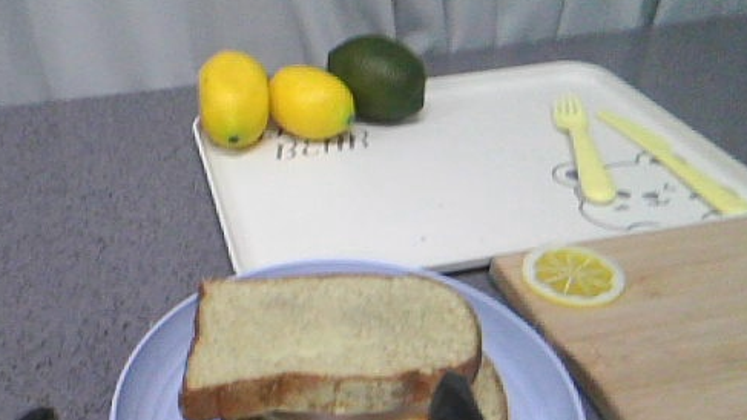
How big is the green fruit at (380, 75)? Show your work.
True size ≈ 7.7 cm
Endpoints: (357, 37), (406, 116)
Size in the image = √((406 - 357)² + (116 - 37)²) = 93 px
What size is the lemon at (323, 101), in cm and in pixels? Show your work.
True size ≈ 6.7 cm
Endpoints: (270, 101), (353, 101)
Size in the image = 353 - 270 = 83 px
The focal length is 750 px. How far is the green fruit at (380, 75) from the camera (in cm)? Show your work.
Depth = focal length · true size / size in the image = 750 · 7.7 / 93 = 62.1 cm
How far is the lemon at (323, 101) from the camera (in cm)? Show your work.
Depth = focal length · true size / size in the image = 750 · 6.7 / 83 = 60.5 cm
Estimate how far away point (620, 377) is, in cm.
38.7
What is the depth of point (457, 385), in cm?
11.3
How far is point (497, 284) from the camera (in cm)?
46.4
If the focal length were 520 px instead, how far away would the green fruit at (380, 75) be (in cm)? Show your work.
Depth = focal length · true size / size in the image = 520 · 7.7 / 93 = 43.1 cm
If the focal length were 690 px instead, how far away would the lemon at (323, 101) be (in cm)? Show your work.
Depth = focal length · true size / size in the image = 690 · 6.7 / 83 = 55.7 cm
